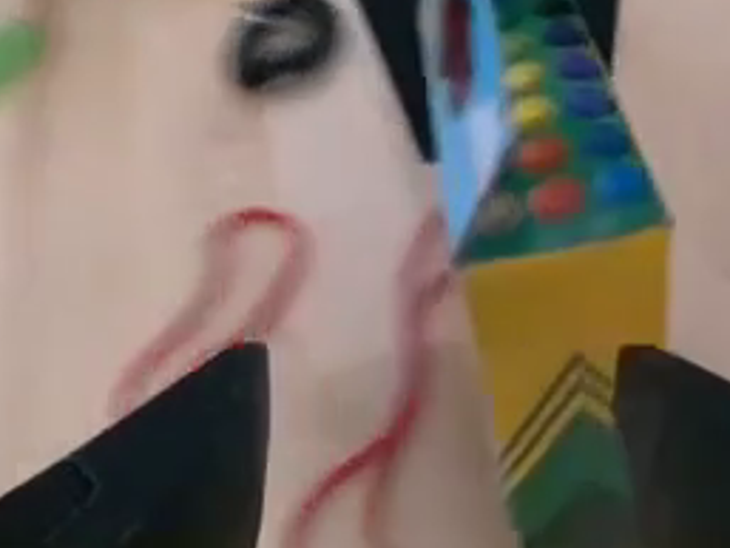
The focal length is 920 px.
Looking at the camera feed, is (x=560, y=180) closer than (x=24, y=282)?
Yes

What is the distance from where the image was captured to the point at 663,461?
9.3 centimetres

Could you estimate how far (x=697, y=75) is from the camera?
0.983ft

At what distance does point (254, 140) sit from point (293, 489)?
0.135m

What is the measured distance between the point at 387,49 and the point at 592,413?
0.231 ft

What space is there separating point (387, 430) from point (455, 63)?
12.2 cm

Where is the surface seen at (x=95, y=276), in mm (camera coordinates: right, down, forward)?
(-86, 1, 295)

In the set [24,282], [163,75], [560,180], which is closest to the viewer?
[560,180]

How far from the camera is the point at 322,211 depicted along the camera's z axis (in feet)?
0.963

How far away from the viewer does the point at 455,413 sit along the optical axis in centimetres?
23.9

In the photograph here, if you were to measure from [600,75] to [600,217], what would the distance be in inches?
1.03

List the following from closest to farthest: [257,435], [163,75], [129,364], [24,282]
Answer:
1. [257,435]
2. [129,364]
3. [24,282]
4. [163,75]

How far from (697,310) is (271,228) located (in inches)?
5.12

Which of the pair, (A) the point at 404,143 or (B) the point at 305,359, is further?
(A) the point at 404,143

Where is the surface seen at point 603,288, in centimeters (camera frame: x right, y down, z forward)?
(3.3, 0.2, 12.7)

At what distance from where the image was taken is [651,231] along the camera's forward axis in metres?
0.118

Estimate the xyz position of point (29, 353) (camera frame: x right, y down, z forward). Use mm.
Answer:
(-102, 24, 280)

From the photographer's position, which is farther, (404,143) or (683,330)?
(404,143)

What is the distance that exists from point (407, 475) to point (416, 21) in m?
0.118

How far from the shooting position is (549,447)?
0.527ft

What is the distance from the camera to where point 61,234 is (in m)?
0.310

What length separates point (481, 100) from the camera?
132 millimetres

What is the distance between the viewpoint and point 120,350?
0.898 ft
